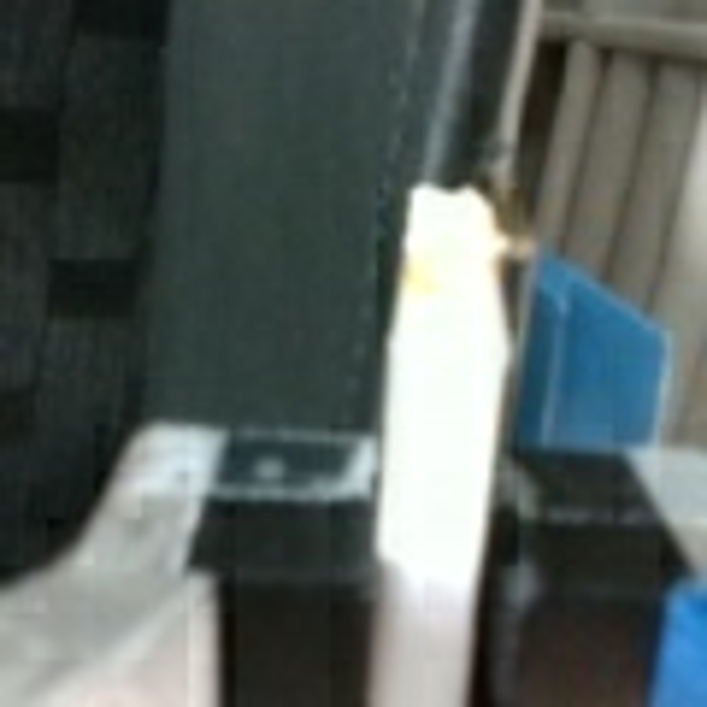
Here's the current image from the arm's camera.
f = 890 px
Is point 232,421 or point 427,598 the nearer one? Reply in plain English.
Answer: Comparing point 232,421 with point 427,598, the nearer to the camera is point 427,598.
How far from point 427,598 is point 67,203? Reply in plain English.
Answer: The Euclidean distance from point 67,203 to point 427,598 measures 34.7 centimeters.
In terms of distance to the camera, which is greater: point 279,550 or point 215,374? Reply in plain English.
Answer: For point 279,550 versus point 215,374, the deeper object is point 215,374.
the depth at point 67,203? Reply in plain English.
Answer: Looking through the camera, point 67,203 is about 36.9 centimeters away.
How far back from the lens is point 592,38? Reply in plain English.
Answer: The estimated depth of point 592,38 from the camera is 31.9 centimeters.
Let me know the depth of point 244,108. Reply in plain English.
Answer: Point 244,108 appears at a camera distance of 21.4 centimeters.
